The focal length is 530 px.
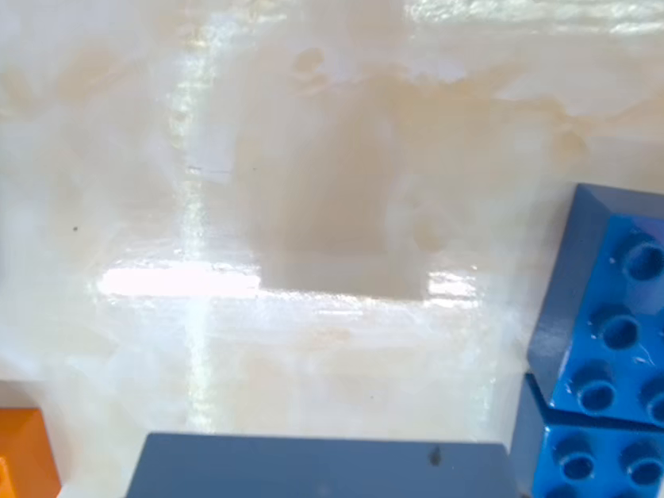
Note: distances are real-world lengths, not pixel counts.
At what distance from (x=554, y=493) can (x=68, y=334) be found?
142 mm

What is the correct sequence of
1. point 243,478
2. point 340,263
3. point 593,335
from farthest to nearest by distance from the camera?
point 340,263 → point 593,335 → point 243,478

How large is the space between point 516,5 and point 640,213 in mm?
51

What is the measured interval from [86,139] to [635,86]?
0.135 meters

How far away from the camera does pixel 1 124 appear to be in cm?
13.5

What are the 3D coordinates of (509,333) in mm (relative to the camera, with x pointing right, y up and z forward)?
(49, -21, 150)

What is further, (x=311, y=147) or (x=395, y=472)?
(x=311, y=147)

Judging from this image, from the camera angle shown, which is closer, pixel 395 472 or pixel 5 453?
pixel 395 472

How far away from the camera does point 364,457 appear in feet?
0.284

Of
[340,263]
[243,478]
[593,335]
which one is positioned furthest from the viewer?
[340,263]

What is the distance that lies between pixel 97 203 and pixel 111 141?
17 millimetres

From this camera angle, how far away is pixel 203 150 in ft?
0.443

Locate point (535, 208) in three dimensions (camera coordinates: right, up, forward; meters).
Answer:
(0.052, 0.010, 0.137)

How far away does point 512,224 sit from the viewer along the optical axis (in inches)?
5.47

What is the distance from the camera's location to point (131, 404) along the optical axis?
0.165 meters

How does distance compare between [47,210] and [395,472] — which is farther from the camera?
[47,210]

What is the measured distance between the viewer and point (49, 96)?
0.132 metres

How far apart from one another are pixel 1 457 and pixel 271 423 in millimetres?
77

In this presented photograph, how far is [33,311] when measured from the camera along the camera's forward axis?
15.5 centimetres

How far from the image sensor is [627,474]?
0.137 m

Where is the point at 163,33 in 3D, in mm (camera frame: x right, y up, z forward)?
(-40, 48, 125)

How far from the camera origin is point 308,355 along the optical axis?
0.512 ft

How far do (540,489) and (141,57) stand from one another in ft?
0.475
